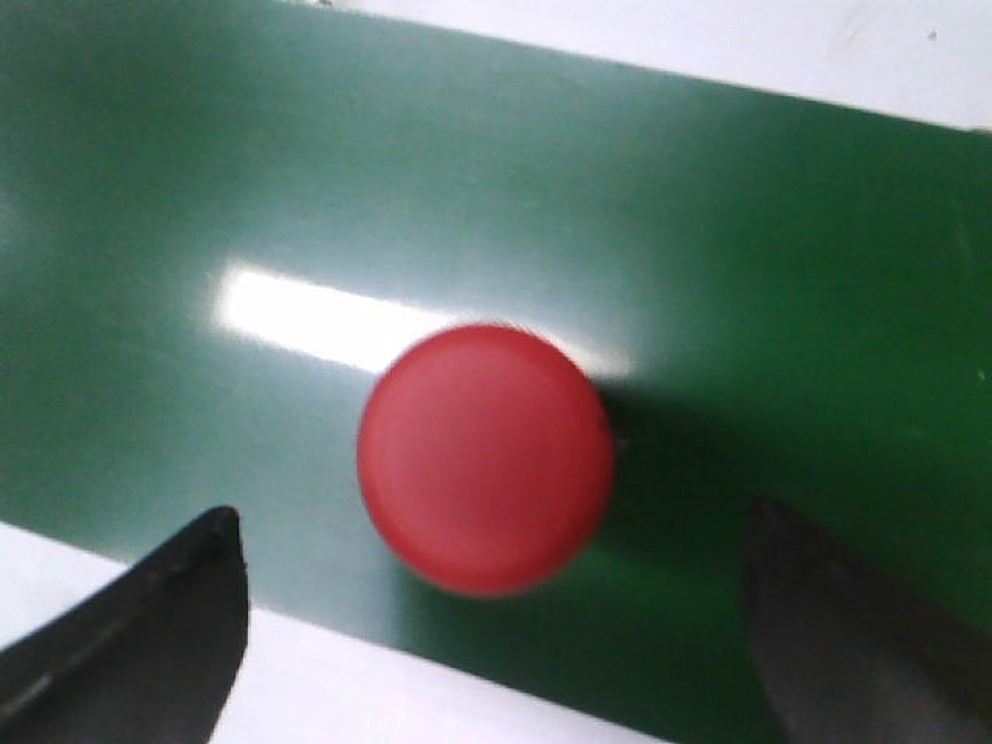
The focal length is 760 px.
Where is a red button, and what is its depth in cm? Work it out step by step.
Pixel: (487, 442)
Opposite edges: (392, 366), (577, 550)
Span in the image = sqrt((577 - 392)**2 + (550 - 366)**2) = 261 px
Actual span ~ 3.9 cm
Depth = focal length * actual span / span in the image = 760 * 3.9 / 261 = 11.4 cm
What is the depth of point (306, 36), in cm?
19.5
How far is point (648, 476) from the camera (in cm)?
17.7
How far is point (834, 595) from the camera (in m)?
0.090
